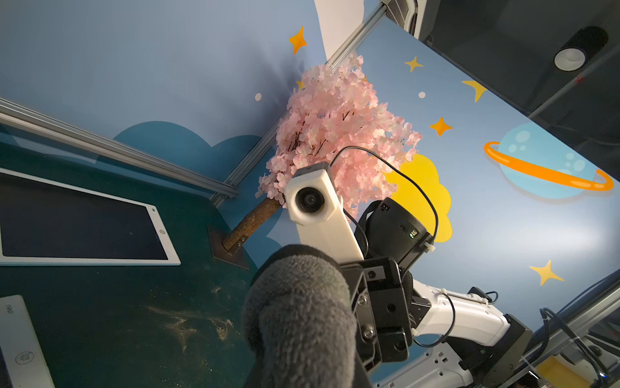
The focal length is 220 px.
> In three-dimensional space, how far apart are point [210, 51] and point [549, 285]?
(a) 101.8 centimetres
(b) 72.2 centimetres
a
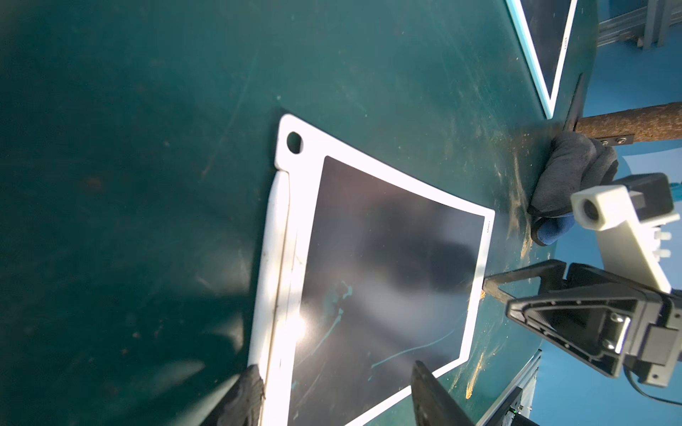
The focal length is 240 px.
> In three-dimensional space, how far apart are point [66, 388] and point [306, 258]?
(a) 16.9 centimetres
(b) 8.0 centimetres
b
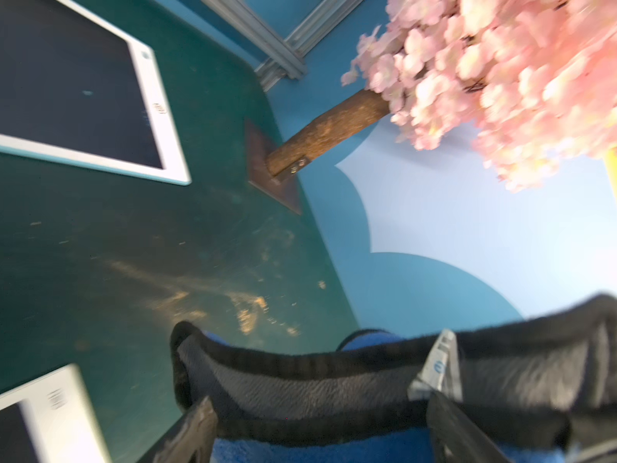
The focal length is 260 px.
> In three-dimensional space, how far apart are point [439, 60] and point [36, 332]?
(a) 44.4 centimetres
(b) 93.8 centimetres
a
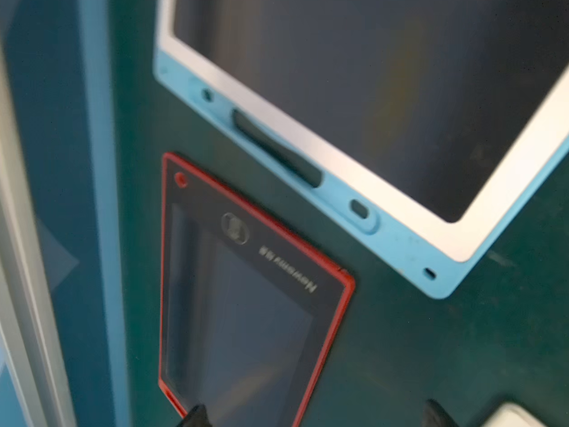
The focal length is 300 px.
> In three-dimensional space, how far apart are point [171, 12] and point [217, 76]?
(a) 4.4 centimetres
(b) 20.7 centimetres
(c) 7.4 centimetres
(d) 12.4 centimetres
a
